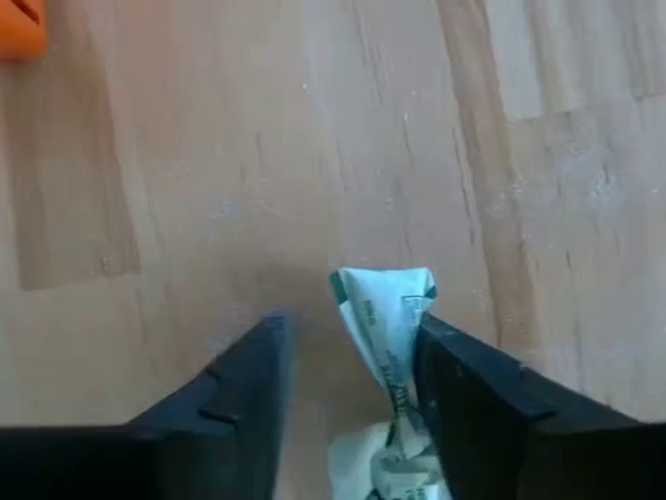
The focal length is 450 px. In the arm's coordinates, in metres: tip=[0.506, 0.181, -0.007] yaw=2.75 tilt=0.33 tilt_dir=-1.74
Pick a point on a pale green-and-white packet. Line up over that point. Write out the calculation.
Pale green-and-white packet: pixel (383, 457)
Spot straight below the gripper: (355, 327)
Offset right in the picture ~ 0.005 m
Offset up in the picture ~ -0.024 m
Picture right, in the arm's axes = (cos(yaw), sin(yaw)) = (cos(2.75), sin(2.75)) = (-0.924, 0.382)
Picture up, in the arm's axes = (-sin(yaw), cos(yaw)) = (-0.382, -0.924)
Move = offset right * picture right + offset up * picture up = 0.005 * (-0.924, 0.382) + (-0.024) * (-0.382, -0.924) = (0.005, 0.024) m
Goal = tip + move = (0.506, 0.181) + (0.005, 0.024) = (0.511, 0.205) m
Distance to move = sqrt(0.005**2 + 0.024**2) = 0.025 m
Lined up already (within 0.02 m)? 0.025 >= 0.02, so no
